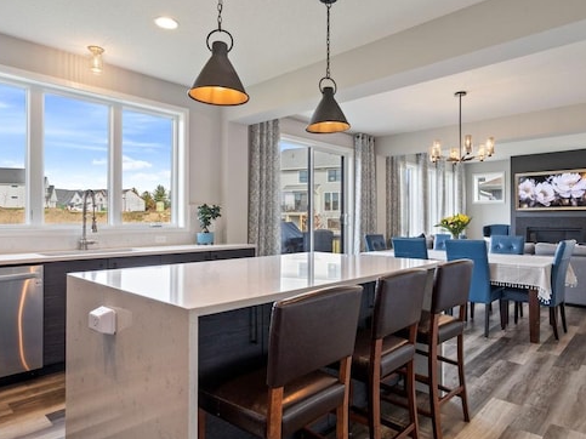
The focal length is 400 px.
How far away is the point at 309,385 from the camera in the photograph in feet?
4.84

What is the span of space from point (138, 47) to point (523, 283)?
14.0 feet

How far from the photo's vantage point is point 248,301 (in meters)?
1.46

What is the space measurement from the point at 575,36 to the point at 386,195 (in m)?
5.13

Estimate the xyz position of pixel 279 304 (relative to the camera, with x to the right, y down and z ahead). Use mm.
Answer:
(-39, 267, 1263)

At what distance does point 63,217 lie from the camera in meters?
3.95

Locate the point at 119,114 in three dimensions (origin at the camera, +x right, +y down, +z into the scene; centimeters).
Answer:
(-180, -109, 431)

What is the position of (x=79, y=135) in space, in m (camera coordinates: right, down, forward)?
(-2.08, -0.82, 4.06)

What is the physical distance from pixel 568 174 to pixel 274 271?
8.93 meters

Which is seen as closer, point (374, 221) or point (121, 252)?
point (121, 252)

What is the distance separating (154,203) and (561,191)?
8536 mm

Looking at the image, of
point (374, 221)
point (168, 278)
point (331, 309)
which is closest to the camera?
point (331, 309)

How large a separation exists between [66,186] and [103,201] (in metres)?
0.37

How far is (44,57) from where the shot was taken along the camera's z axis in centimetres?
369

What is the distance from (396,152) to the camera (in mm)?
7195

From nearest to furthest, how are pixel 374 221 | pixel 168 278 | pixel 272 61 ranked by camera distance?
pixel 168 278 < pixel 272 61 < pixel 374 221

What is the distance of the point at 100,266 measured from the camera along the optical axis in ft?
11.4

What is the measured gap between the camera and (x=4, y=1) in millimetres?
2938

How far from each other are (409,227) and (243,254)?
5070 mm

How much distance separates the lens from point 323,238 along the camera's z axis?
21.6 ft

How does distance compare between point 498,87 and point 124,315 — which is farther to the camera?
point 498,87

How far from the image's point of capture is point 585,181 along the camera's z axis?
27.2 feet

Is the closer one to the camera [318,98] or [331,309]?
[331,309]
